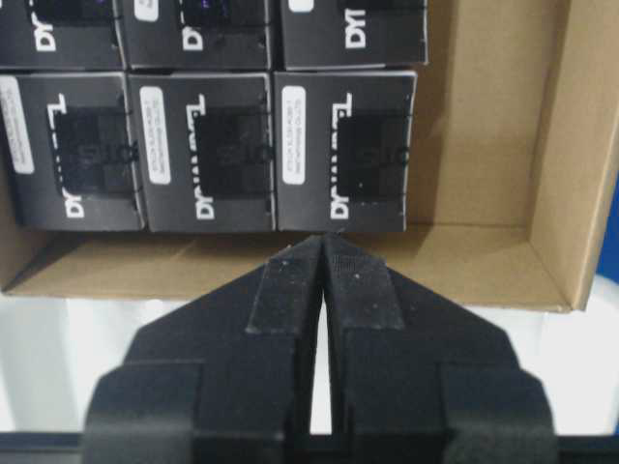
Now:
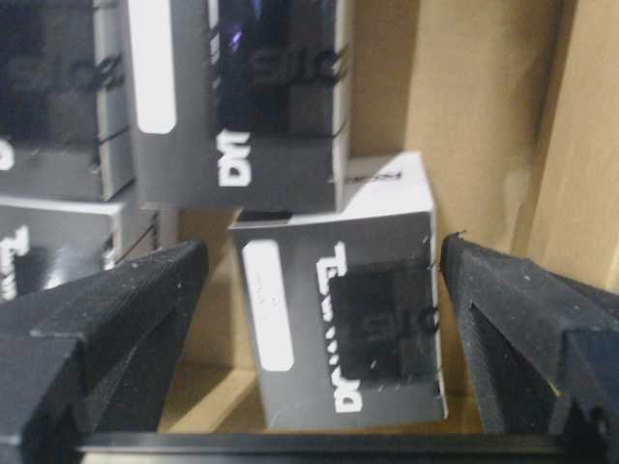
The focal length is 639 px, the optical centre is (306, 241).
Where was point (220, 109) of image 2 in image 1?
out of view
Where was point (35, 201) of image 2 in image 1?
[217, 73]
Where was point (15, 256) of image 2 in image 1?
[202, 115]
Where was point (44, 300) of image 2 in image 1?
on the gripper
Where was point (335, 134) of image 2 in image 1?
[426, 5]
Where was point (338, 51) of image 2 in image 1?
out of view
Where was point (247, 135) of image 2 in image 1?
[366, 11]
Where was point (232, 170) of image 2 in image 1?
[356, 37]
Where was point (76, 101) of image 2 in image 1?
out of view
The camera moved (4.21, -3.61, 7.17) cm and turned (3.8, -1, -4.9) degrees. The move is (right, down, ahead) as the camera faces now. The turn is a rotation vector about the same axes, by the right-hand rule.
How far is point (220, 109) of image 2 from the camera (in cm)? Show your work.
Same point in image 1: out of view, so can't triangulate
Estimated depth ≈ 14.0 cm
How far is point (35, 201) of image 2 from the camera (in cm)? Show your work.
Same point in image 1: (217, 73)
Lens distortion: small
With the camera's turn undone = (217, 73) rotated by (-3.8, 1, 4.9) degrees = (242, 111)
Parallax in x = 242 - 35 = 207 px
Pixels from centre = 242 - 306 = -64 px
Depth = (focal length · move right - pixels from centre · move ahead) / parallax = (639 · 4.21 - (-64) · 7.17) / 207 = (2690.19 - (-458.88)) / 207 = 3149.07 / 207 = 15.2 cm
